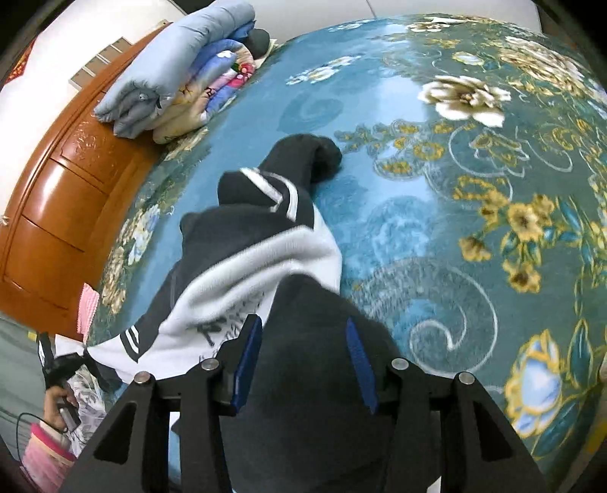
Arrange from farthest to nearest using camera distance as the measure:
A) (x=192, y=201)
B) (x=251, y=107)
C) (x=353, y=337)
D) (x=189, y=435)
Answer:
(x=251, y=107), (x=192, y=201), (x=353, y=337), (x=189, y=435)

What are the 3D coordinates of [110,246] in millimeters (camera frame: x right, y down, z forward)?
(-830, -60, 755)

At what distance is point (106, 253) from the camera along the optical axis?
2.429 ft

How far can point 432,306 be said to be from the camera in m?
0.17

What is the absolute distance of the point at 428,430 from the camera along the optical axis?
45mm

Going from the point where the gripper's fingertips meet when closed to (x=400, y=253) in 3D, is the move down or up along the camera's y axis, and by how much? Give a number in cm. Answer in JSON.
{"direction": "up", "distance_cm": 4.3}

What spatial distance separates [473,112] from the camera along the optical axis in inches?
8.26

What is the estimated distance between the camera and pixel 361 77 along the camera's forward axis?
362mm

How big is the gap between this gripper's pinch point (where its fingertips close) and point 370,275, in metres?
0.11

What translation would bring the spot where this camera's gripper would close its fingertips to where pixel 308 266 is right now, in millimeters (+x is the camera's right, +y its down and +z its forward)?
(4, -31, 68)

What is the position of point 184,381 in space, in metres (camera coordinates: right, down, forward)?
(-0.041, 0.042, 0.065)

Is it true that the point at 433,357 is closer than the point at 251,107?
Yes

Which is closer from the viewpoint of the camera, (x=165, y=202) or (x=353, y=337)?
(x=353, y=337)

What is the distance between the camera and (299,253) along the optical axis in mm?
192

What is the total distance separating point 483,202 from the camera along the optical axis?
17.5cm

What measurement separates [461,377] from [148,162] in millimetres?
1201

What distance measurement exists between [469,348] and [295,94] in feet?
1.91

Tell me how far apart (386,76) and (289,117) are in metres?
0.22

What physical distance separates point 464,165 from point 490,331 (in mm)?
177

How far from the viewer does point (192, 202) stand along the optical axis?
1.555 ft

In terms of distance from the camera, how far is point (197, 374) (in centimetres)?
6.9

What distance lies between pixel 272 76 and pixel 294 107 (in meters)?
0.38

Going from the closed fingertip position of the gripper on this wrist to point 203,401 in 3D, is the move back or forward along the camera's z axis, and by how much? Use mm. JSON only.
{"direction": "back", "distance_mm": 71}

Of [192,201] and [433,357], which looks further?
[192,201]

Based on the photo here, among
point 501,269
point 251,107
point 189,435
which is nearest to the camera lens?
point 189,435

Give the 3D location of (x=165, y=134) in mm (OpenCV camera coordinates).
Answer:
(-580, -532, 757)
